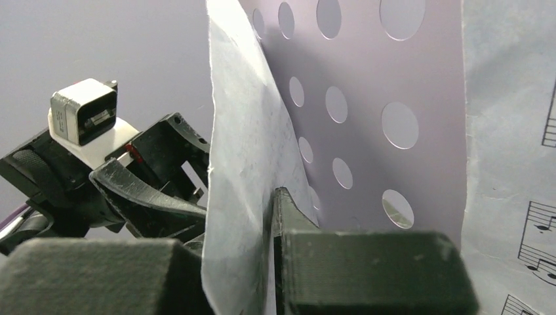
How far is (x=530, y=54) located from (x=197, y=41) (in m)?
0.645

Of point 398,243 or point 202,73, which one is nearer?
point 398,243

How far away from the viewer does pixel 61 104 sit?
0.708 ft

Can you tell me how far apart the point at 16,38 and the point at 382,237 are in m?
0.751

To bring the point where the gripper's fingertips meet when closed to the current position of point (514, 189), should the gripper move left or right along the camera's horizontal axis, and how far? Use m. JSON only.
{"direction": "right", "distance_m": 0.071}

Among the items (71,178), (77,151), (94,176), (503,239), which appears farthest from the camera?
(71,178)

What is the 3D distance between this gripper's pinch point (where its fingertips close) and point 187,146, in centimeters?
17.1

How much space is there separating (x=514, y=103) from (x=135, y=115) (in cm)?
68.6

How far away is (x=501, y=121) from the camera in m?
0.077

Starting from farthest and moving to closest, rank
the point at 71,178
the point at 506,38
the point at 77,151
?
the point at 71,178, the point at 77,151, the point at 506,38

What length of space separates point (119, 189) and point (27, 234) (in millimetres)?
169

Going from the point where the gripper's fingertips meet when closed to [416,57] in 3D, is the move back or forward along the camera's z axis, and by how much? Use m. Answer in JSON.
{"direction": "back", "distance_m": 0.043}

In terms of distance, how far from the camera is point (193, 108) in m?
0.664

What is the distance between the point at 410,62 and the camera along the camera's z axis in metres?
0.109

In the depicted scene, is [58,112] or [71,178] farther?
[71,178]

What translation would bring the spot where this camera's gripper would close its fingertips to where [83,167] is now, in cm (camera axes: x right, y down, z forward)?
(-19.2, -0.7, 13.0)

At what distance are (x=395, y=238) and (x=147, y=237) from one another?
24.3cm

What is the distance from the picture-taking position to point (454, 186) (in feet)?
0.369

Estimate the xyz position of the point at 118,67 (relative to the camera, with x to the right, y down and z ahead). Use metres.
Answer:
(-0.346, -0.187, 0.593)

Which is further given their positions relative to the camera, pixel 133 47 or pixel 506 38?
pixel 133 47

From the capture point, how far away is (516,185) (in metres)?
0.079

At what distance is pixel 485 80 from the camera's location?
0.078 meters

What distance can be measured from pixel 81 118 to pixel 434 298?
0.262 metres

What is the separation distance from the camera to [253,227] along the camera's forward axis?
0.091m

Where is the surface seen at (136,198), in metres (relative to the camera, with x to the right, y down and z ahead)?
(-0.115, 0.033, 0.222)

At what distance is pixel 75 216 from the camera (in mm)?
301

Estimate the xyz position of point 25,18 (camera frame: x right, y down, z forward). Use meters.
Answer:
(-0.479, -0.256, 0.526)
